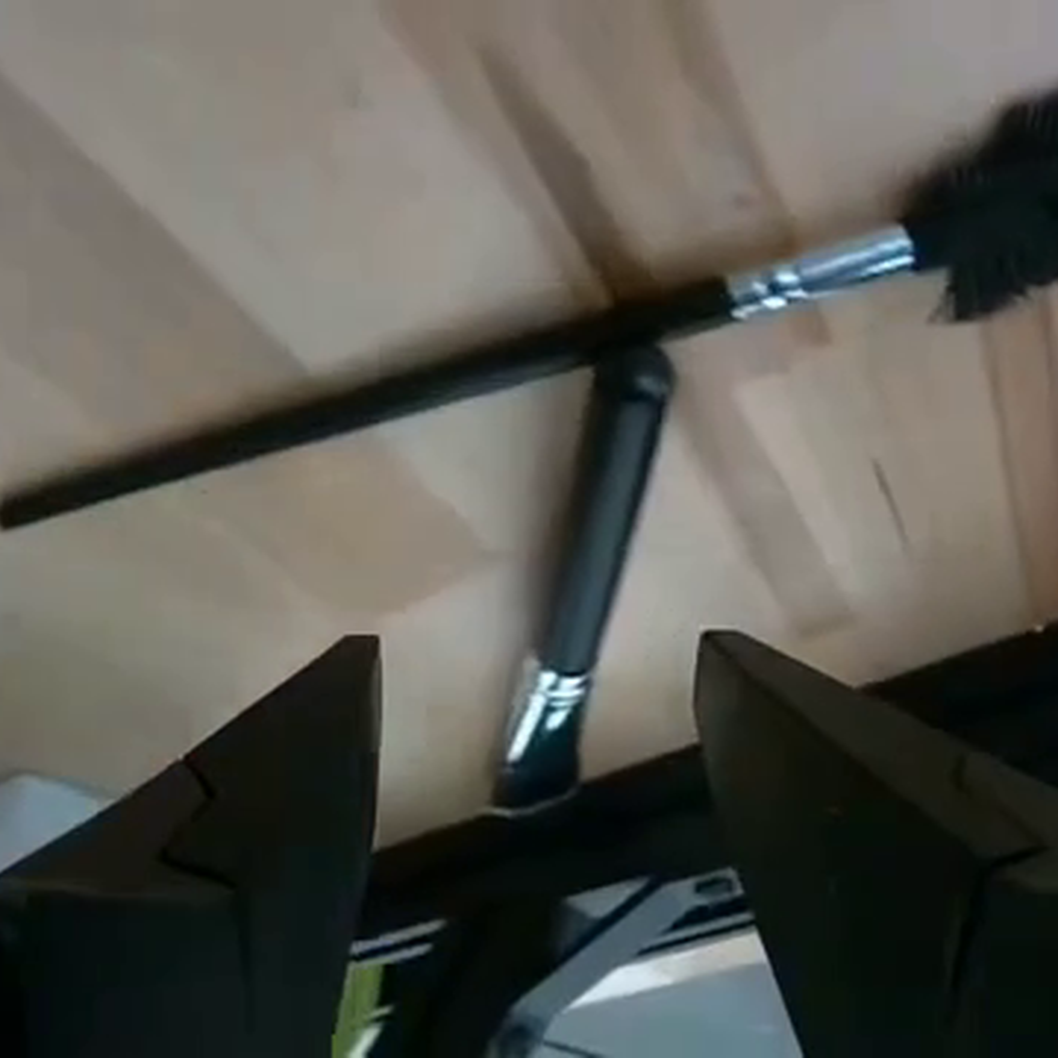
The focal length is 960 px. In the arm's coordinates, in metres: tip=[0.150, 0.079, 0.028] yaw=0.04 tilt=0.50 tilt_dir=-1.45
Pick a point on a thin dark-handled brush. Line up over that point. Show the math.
Thin dark-handled brush: pixel (1038, 210)
Spot straight below the gripper: (530, 443)
Offset right in the image ~ 0.056 m
Offset up in the image ~ 0.038 m
Image right, in the arm's axes = (cos(yaw), sin(yaw)) = (cos(0.04), sin(0.04)) = (0.999, 0.040)
Image up, in the arm's axes = (-sin(yaw), cos(yaw)) = (-0.040, 0.999)
Move = offset right * image right + offset up * image up = 0.056 * (0.999, 0.040) + 0.038 * (-0.040, 0.999) = (0.054, 0.040) m
New position = tip + move = (0.150, 0.079) + (0.054, 0.040) = (0.204, 0.119) m
Length of the move = sqrt(0.054**2 + 0.040**2) = 0.067 m
Already lined up (within 0.02 m)? 0.067 >= 0.02, so no
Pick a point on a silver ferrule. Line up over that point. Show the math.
Silver ferrule: pixel (868, 260)
Spot straight below the gripper: (530, 443)
Offset right in the image ~ 0.038 m
Offset up in the image ~ 0.030 m
Image right, in the arm's axes = (cos(yaw), sin(yaw)) = (cos(0.04), sin(0.04)) = (0.999, 0.040)
Image up, in the arm's axes = (-sin(yaw), cos(yaw)) = (-0.040, 0.999)
Move = offset right * image right + offset up * image up = 0.038 * (0.999, 0.040) + 0.030 * (-0.040, 0.999) = (0.037, 0.031) m
New position = tip + move = (0.150, 0.079) + (0.037, 0.031) = (0.187, 0.110) m
Length of the move = sqrt(0.037**2 + 0.031**2) = 0.048 m
Already lined up (within 0.02 m)? 0.048 >= 0.02, so no
